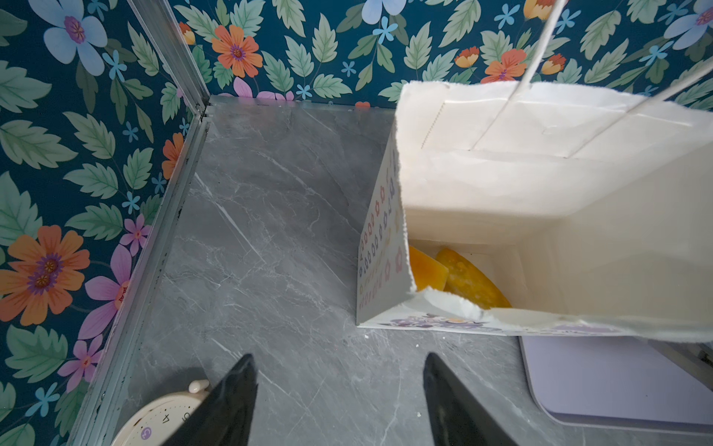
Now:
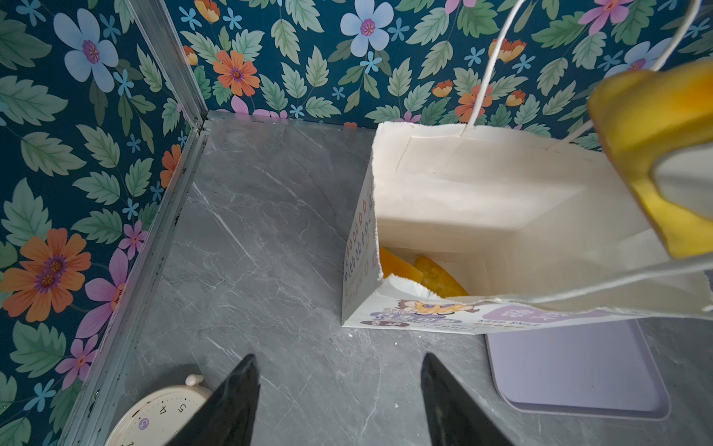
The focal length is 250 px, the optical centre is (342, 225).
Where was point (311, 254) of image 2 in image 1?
[322, 247]
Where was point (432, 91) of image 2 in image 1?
[455, 61]
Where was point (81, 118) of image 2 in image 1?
[68, 104]
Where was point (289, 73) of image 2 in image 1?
[294, 47]
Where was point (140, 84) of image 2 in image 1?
[134, 67]
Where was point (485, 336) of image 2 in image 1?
[518, 338]
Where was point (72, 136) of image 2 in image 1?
[59, 124]
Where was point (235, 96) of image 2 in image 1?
[237, 77]
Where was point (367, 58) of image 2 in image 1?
[380, 25]
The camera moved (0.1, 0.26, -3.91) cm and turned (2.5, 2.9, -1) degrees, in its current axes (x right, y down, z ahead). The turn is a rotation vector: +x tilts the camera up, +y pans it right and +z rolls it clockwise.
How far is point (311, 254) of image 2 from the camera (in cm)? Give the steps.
In image 1: (322, 247)
Lens distortion: small
Corrected for the turn = (322, 247) rotated by (-2.5, -2.9, 1) degrees = (309, 258)
Disparity in y = 258 - 254 = 4 px, too small to triangulate
Depth: about 42.2 cm
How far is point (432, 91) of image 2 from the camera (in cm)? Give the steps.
In image 1: (455, 61)
Lens distortion: small, but non-square pixels can throw off triangulation
Depth: about 51.2 cm
